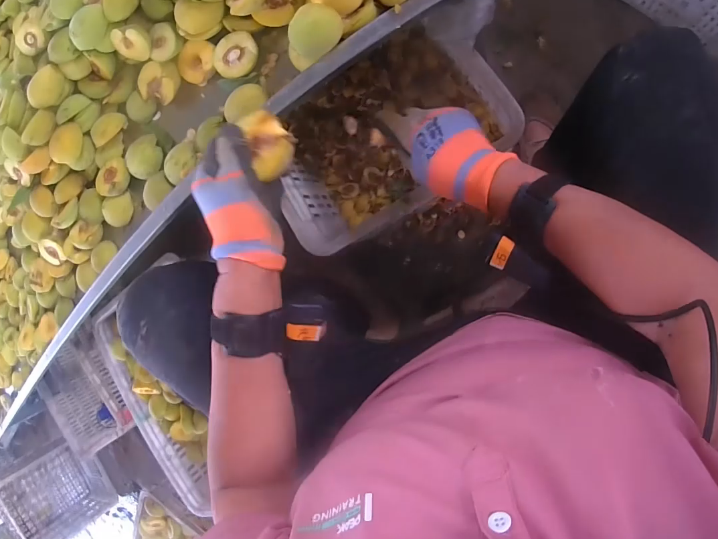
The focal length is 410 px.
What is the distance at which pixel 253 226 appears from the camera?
31.1cm

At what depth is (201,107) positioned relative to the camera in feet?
1.617

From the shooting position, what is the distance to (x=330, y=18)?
337mm

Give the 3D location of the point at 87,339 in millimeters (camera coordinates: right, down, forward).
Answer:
(-704, 163, 887)

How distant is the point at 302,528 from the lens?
0.202 m

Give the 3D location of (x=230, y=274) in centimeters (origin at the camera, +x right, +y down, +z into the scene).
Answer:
(-10.3, 0.3, 31.9)

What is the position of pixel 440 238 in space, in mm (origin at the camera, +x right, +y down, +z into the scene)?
(163, -63, 815)

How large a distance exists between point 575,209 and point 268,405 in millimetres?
315

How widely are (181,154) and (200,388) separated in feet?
0.925

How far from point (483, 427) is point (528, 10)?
0.845 meters

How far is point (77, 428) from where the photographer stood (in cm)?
101.2

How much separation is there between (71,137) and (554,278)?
0.616 m

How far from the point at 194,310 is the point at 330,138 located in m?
0.433

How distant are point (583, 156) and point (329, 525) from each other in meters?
0.351

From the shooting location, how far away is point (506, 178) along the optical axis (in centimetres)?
34.4

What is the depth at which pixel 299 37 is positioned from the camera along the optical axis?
33.8 cm

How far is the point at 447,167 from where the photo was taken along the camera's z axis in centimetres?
38.0

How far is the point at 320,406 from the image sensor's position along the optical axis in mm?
683

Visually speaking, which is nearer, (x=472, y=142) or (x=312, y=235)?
(x=472, y=142)
